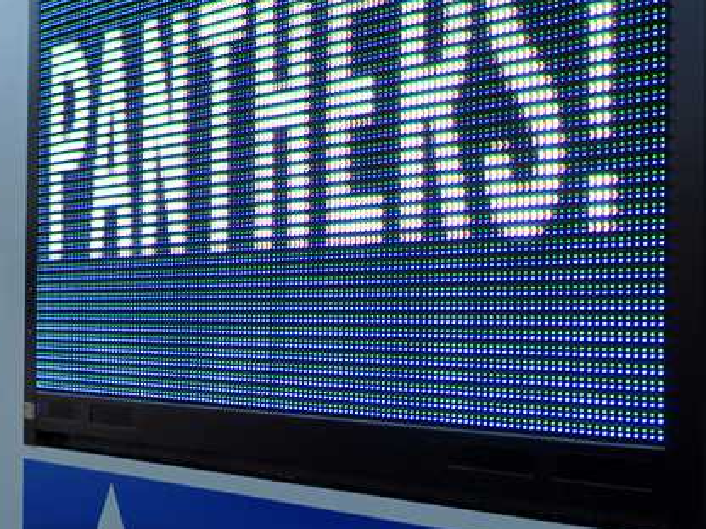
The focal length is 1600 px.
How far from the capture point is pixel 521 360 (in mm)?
3722

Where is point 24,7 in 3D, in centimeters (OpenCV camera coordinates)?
(-120, -94, 580)

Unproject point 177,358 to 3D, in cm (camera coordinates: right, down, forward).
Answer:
(-54, 29, 491)

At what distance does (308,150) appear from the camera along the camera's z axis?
4.43 metres

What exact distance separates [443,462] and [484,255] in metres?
0.51

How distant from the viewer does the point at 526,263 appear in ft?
12.2

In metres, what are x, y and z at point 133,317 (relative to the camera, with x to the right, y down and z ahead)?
(-0.71, 0.17, 5.12)

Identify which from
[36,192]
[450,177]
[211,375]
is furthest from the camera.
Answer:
[36,192]

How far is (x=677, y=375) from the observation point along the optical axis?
10.9ft

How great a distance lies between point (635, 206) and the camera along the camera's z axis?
11.3 feet

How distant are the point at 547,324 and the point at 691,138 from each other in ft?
1.90

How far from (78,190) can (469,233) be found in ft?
6.43

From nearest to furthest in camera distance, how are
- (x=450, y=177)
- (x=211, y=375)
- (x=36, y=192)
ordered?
(x=450, y=177)
(x=211, y=375)
(x=36, y=192)

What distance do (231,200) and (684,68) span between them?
5.64ft

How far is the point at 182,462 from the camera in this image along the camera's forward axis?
483cm

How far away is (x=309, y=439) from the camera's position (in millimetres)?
4314

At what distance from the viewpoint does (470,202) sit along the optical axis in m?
3.89

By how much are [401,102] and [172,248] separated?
1.16 meters

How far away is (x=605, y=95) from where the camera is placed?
11.6 feet

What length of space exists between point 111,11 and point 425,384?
200cm

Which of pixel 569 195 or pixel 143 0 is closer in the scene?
pixel 569 195

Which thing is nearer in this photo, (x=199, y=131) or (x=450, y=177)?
(x=450, y=177)

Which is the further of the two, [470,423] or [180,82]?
[180,82]
